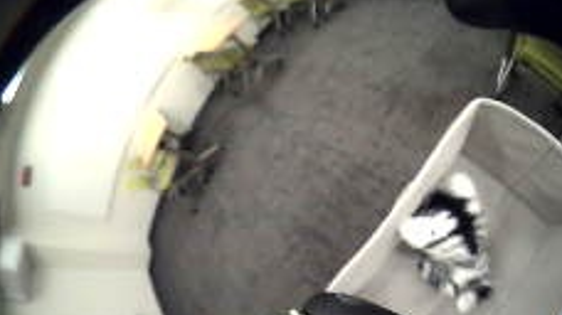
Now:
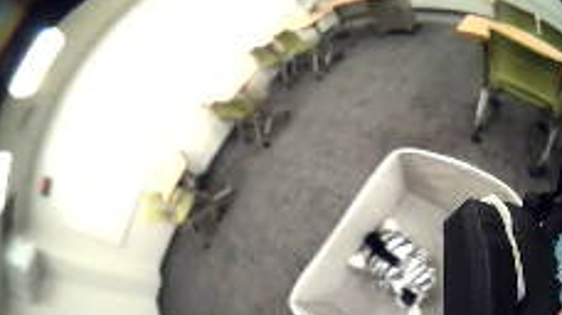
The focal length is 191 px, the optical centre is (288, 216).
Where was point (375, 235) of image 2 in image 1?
moved
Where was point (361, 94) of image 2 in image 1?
[364, 50]
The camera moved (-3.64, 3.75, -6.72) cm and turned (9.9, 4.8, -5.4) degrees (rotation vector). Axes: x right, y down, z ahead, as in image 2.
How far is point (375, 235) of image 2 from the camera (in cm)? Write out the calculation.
Match in image 1: it moved, so can't triangulate
Depth ≈ 37.1 cm
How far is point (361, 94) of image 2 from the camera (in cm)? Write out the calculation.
Match in image 1: (364, 50)
Lens distortion: too large to triangulate
Depth ≈ 163.0 cm
